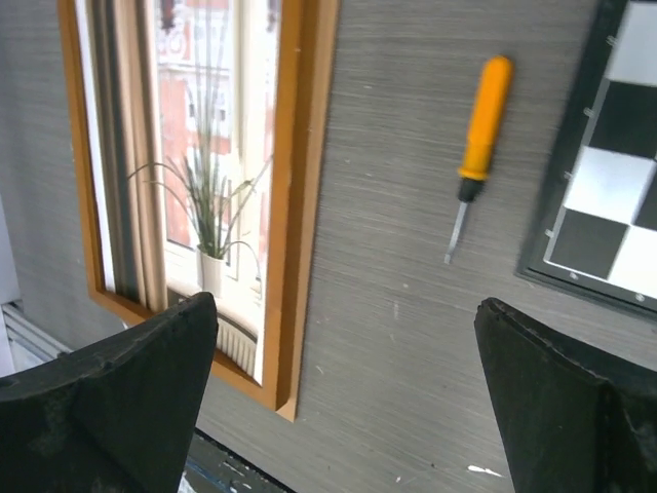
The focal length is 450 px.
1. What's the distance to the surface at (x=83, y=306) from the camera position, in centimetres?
68.2cm
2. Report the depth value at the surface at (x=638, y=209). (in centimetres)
22.6cm
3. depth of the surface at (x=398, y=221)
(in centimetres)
33.6cm
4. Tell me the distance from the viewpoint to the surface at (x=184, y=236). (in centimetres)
48.8cm
